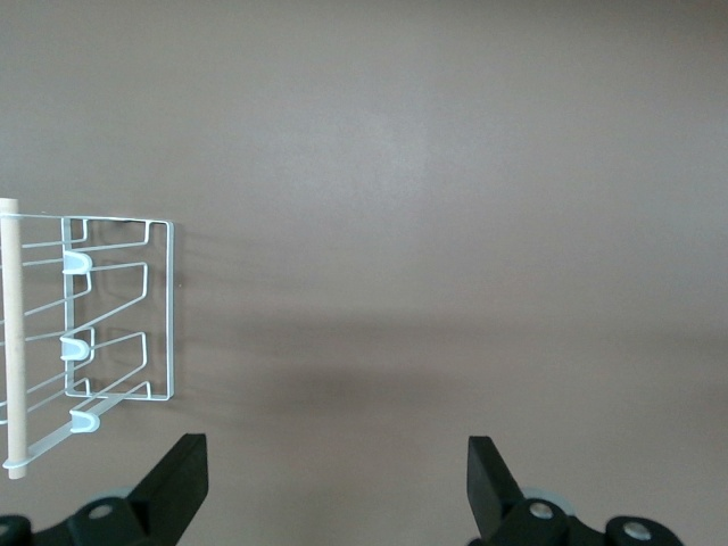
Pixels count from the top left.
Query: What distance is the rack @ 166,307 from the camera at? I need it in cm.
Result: 55.4 cm
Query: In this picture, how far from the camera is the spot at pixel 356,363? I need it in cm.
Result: 56.1 cm
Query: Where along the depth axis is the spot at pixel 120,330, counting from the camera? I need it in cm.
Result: 55.8 cm
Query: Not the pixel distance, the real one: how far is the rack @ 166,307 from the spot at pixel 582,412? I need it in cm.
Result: 55.0 cm
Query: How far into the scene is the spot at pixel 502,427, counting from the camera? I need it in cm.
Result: 57.0 cm
